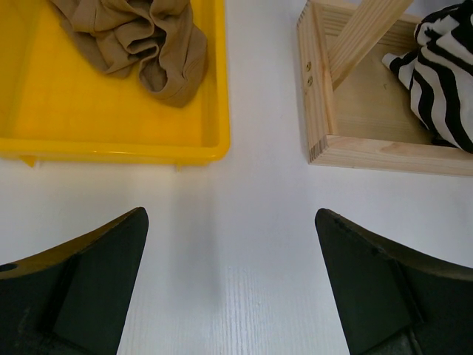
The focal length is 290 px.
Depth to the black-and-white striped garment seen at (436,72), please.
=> Close to 35.1 centimeters.
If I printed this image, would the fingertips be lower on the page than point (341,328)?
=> No.
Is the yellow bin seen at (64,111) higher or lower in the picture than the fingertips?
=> The yellow bin seen at (64,111) is higher in the picture.
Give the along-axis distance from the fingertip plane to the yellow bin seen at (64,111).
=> 18.6 centimeters forward.
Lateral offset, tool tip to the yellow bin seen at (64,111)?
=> 19.6 centimeters left or so.
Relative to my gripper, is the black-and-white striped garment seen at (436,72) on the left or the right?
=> The answer is right.
